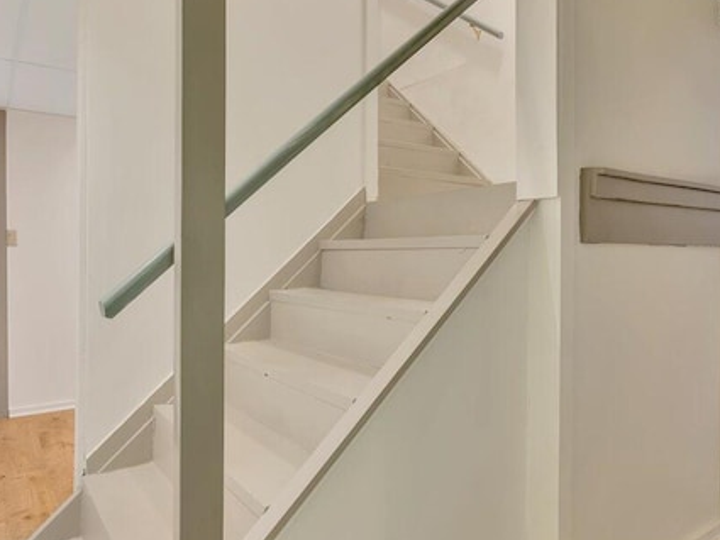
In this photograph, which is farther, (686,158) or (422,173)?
(422,173)

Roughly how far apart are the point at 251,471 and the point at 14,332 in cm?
352

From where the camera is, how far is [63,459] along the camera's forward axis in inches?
129

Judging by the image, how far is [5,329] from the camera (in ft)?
13.4

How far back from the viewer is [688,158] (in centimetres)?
210

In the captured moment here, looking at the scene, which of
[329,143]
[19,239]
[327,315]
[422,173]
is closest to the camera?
[327,315]

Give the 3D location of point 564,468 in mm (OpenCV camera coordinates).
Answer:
(590, 571, 1606)

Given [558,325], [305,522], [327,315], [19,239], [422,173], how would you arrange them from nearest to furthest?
[305,522], [558,325], [327,315], [422,173], [19,239]

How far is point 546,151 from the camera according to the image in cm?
159

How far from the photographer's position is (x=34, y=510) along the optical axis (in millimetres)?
2599

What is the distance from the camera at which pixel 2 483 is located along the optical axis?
9.56 feet

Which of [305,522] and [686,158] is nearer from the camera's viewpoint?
[305,522]

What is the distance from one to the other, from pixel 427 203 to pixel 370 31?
1.10m

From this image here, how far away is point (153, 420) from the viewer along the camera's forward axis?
7.30 ft

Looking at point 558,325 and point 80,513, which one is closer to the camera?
point 558,325

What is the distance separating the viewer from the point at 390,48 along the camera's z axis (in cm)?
396

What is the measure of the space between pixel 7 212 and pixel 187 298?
3972 millimetres

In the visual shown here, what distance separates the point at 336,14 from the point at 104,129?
4.07 feet

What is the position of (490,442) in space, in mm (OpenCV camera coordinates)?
(361, 479, 1539)

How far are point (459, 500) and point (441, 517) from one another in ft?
0.25

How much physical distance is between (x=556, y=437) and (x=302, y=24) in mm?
2089

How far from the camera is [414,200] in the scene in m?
2.29

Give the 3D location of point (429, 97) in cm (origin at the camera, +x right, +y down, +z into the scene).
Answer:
(47, -118, 371)
